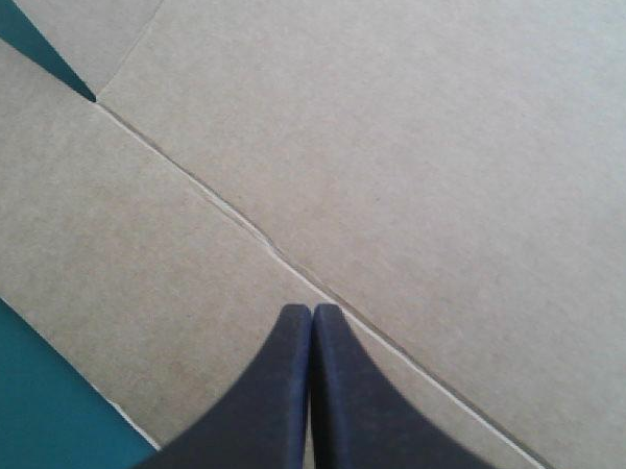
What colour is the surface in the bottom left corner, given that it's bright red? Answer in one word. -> Teal
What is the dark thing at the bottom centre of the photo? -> It looks like the pair of tapered fingers of the gripper.
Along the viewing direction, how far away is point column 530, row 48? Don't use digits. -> twenty-four centimetres
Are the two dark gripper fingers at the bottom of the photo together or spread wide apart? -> They are close together, with almost no gap between them.
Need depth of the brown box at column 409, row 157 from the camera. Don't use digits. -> twenty-three centimetres
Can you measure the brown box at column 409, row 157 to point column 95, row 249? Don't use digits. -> fifteen centimetres
